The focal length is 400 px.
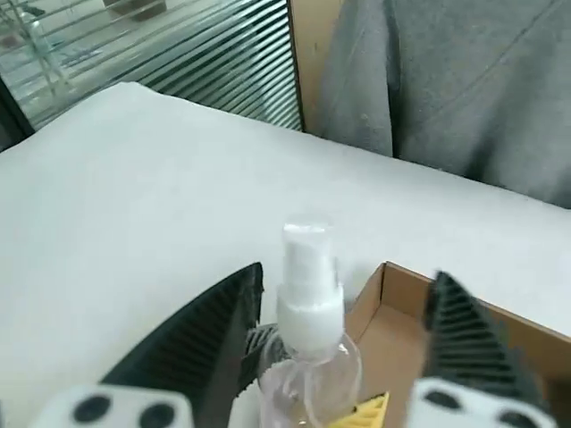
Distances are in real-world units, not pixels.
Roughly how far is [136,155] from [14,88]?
0.223 m

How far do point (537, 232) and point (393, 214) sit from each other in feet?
0.403

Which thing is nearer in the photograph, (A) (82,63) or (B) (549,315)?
(B) (549,315)

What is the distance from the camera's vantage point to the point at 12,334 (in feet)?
1.116

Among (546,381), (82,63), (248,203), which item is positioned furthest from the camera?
(82,63)

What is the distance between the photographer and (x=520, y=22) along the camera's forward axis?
317mm

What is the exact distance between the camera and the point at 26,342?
334mm

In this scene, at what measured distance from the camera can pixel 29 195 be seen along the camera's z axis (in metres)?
0.451

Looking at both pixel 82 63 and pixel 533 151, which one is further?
pixel 82 63

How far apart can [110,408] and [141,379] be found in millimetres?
10

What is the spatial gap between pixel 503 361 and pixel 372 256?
26.9 cm

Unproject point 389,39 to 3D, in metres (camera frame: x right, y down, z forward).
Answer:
(0.099, -0.166, 0.383)

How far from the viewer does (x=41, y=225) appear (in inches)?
16.47

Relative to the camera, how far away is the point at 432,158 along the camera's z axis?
440mm

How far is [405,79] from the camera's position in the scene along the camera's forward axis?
406 millimetres

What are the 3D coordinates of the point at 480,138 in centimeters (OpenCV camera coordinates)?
(19.3, -7.5, 39.7)

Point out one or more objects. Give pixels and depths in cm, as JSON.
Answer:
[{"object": "white desk", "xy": [133, 178], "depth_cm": 45.1}]

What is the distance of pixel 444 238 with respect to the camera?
0.355 m
